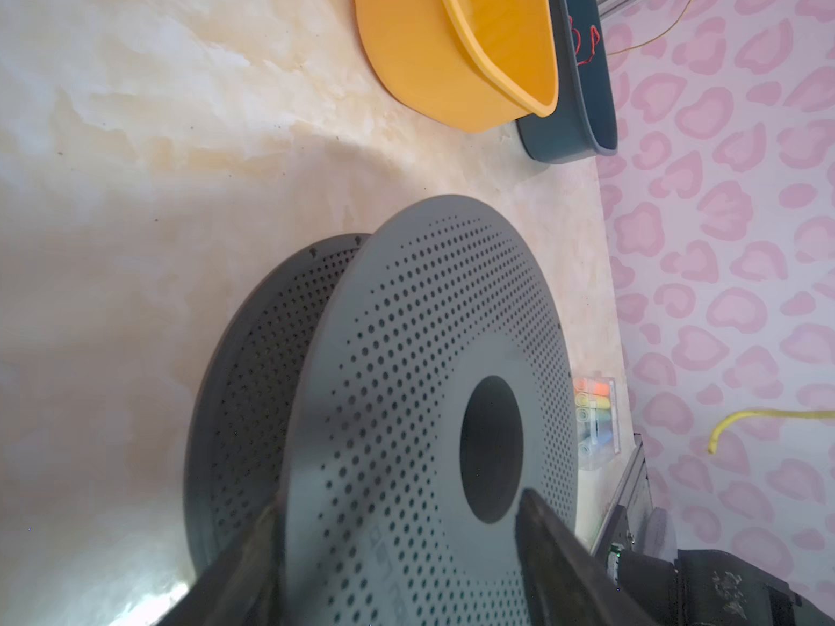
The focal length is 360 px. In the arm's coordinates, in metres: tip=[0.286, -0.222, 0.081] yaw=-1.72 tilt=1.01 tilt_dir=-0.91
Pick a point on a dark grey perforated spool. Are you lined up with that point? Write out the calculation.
Dark grey perforated spool: pixel (245, 401)
Spot straight below the gripper: (377, 506)
Error right in the picture ≈ -0.009 m
Error up in the picture ≈ 0.025 m
Picture right, in the arm's axes = (cos(yaw), sin(yaw)) = (cos(-1.72), sin(-1.72)) = (-0.149, -0.989)
Picture up, in the arm's axes = (-sin(yaw), cos(yaw)) = (0.989, -0.149)
Move = error right × picture right + error up × picture up = -0.009 × (-0.149, -0.989) + 0.025 × (0.989, -0.149) = (0.026, 0.005) m
Target = tip + move = (0.286, -0.222) + (0.026, 0.005) = (0.312, -0.217) m
Distance to move = √(0.026² + 0.005²) = 0.026 m
Lined up (within 0.02 m)? 0.026 ≥ 0.02, so no
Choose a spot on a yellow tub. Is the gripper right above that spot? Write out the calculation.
Yellow tub: pixel (456, 40)
Spot straight below the gripper: (377, 506)
Error right in the picture ≈ 0.054 m
Error up in the picture ≈ 0.184 m
Picture right, in the arm's axes = (cos(yaw), sin(yaw)) = (cos(-1.72), sin(-1.72)) = (-0.149, -0.989)
Picture up, in the arm's axes = (-sin(yaw), cos(yaw)) = (0.989, -0.149)
Move = error right × picture right + error up × picture up = 0.054 × (-0.149, -0.989) + 0.184 × (0.989, -0.149) = (0.174, -0.081) m
Target = tip + move = (0.286, -0.222) + (0.174, -0.081) = (0.460, -0.303) m
Distance to move = √(0.174² + (-0.081)²) = 0.192 m
Lined up (within 0.02 m)? 0.192 ≥ 0.02, so no
